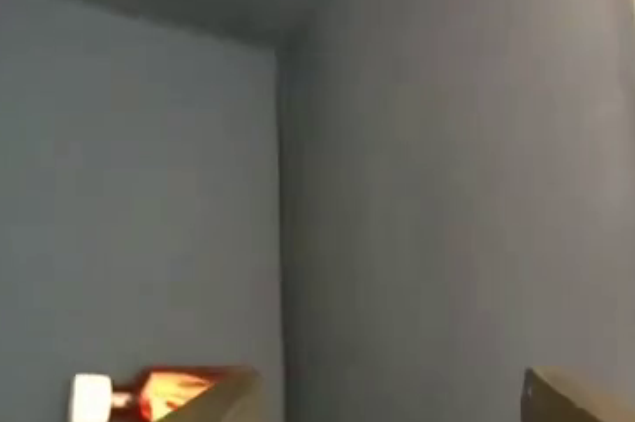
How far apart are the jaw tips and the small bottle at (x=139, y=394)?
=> 27.6 centimeters
